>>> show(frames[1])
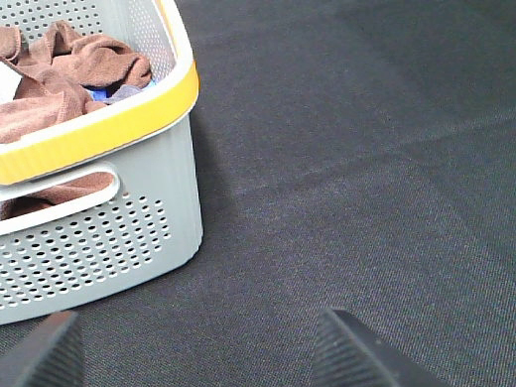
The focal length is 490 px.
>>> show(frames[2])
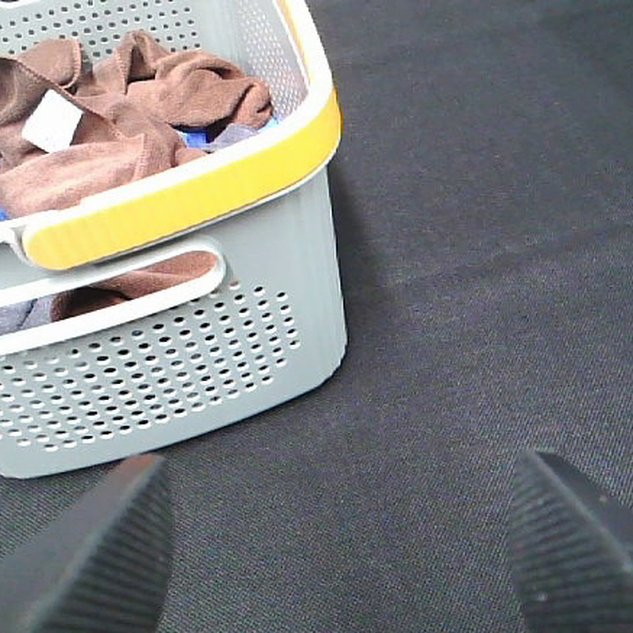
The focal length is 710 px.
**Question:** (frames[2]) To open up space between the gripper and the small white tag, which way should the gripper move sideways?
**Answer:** right

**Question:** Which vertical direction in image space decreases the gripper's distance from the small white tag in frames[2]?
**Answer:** up

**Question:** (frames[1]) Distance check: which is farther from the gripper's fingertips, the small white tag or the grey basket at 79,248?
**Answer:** the small white tag

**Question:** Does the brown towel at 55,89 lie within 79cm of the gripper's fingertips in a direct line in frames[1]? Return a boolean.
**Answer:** true

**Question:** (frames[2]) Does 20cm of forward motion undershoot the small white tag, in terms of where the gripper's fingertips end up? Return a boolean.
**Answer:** true

